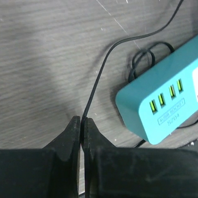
The spot at pixel [88, 12] has a depth from the camera of 14 centimetres.
Going straight from the spot at pixel [106, 81] to the spot at pixel [191, 127] covers 14 centimetres.
The spot at pixel [25, 73] sits deeper in the scene than the spot at pixel [113, 155], by 10 centimetres.
Judging by eye, the spot at pixel [110, 87] is 17 centimetres from the camera.
In camera coordinates, the spot at pixel [191, 127] has a depth of 23 centimetres.
Between the spot at pixel [79, 182] and the spot at pixel [106, 81], the one closer to the camera is the spot at pixel [79, 182].
The estimated distance from the spot at pixel [88, 12] to the spot at pixel [113, 155] is 13 centimetres.
